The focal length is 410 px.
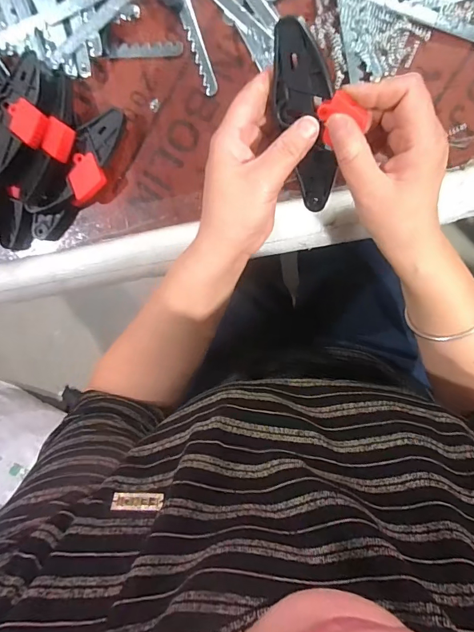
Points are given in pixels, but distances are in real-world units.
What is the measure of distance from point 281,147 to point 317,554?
0.25 meters

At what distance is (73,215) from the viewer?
1.349ft

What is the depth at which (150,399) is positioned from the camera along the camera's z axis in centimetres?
37.1

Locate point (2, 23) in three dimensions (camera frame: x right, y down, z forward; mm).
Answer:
(-226, -283, 393)

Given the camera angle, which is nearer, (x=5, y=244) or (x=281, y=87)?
(x=281, y=87)

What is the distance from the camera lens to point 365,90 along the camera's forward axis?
258 millimetres

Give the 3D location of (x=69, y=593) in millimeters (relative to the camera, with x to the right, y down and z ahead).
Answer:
(-77, 127, 195)

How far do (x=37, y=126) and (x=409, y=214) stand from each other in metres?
0.33

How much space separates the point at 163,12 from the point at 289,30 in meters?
0.20

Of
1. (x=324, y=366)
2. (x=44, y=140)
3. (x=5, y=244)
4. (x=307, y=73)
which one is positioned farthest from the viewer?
(x=324, y=366)

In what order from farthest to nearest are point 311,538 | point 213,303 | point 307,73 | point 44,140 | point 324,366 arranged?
point 324,366, point 44,140, point 213,303, point 307,73, point 311,538

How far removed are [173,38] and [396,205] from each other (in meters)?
0.28

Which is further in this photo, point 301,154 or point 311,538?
point 301,154

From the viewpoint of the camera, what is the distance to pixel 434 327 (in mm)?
328

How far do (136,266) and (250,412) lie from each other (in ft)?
0.69

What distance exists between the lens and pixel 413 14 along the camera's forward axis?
13.58 inches

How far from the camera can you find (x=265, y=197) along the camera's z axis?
0.28 m

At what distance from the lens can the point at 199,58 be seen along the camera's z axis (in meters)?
0.38

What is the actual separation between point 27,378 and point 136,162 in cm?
111.1

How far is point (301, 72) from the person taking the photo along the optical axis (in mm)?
262

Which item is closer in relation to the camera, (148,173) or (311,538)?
(311,538)

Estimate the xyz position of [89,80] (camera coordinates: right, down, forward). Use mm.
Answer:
(-143, -230, 394)

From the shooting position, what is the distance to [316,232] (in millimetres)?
381
